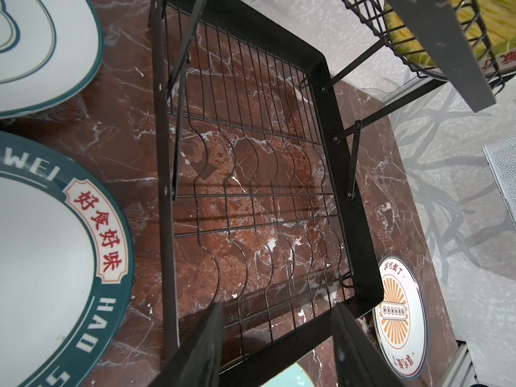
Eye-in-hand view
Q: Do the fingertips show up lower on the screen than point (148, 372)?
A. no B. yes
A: A.
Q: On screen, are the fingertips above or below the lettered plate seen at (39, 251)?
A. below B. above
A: A.
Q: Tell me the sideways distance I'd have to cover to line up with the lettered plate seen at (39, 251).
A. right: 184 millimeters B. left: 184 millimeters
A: B.
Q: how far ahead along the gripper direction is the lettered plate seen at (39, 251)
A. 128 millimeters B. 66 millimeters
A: B.
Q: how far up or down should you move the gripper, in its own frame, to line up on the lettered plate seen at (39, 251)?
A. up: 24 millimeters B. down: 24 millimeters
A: B.
